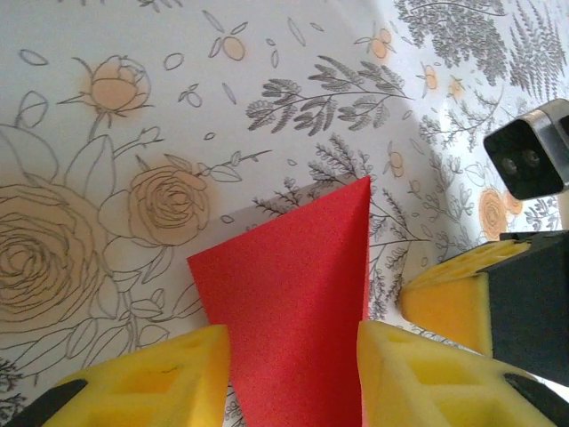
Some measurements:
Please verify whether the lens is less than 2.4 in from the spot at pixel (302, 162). no
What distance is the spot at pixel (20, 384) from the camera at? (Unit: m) 0.087 m, roughly.
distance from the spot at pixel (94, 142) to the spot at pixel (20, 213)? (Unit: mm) Best guess: 27 mm.
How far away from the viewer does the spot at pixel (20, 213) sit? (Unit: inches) That's 3.5 in.
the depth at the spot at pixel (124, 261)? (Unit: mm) Somewhere near 103 mm.
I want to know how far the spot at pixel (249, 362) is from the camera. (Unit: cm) The spot at pixel (249, 362) sits about 12.1 cm away.
